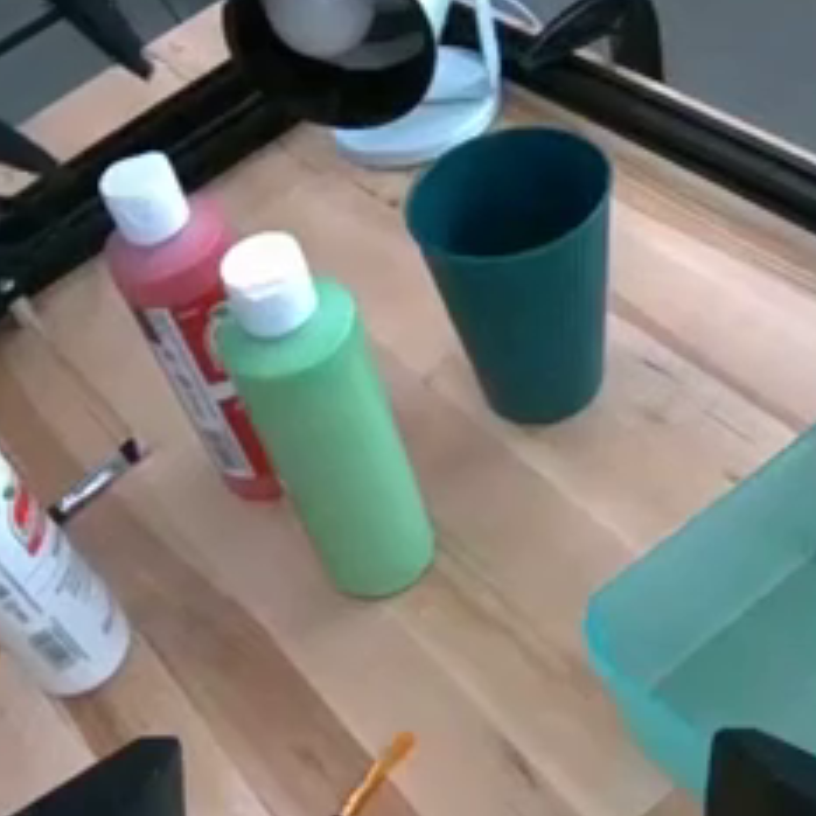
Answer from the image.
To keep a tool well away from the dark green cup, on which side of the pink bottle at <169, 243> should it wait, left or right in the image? Left.
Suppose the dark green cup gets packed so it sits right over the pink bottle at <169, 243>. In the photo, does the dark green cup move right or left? Left.
